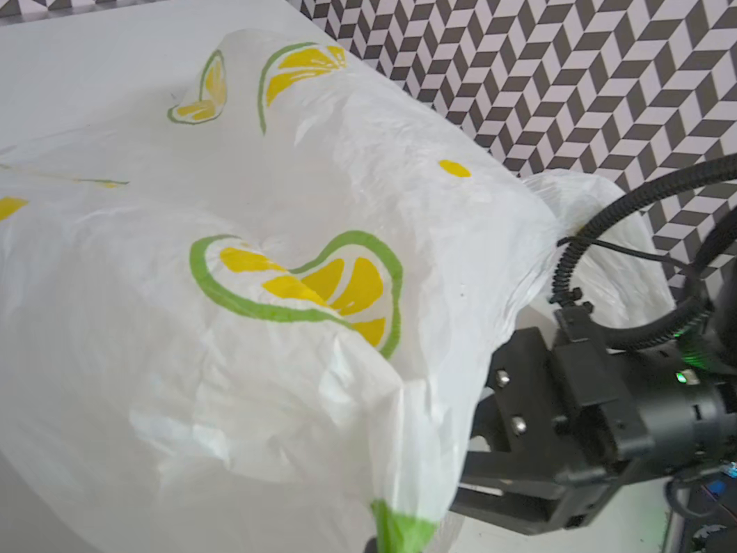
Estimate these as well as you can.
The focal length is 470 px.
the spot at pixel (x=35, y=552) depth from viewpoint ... 0.229m.
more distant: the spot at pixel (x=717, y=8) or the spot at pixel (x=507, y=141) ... The spot at pixel (x=507, y=141).
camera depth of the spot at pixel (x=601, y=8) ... 0.490m.
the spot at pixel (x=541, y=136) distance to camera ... 0.582m.
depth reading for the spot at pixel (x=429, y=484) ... 0.090m.
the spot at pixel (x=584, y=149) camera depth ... 0.559m.
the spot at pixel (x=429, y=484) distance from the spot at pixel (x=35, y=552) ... 0.241m.
